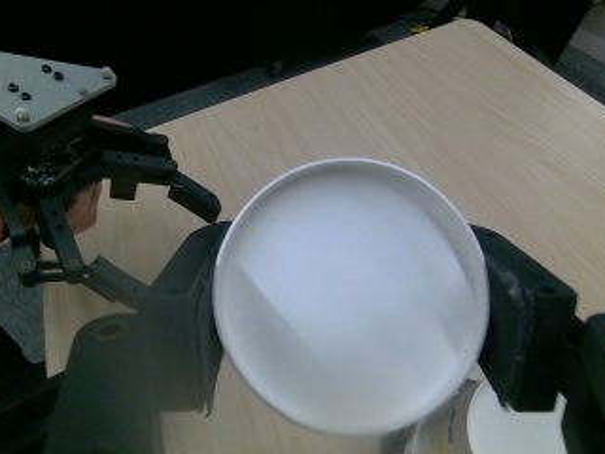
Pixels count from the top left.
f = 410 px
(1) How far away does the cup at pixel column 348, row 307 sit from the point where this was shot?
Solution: 0.081m from the camera.
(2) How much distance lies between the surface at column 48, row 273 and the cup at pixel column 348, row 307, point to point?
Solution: It's about 0.204m.
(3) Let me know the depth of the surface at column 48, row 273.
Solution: Somewhere near 0.222m.
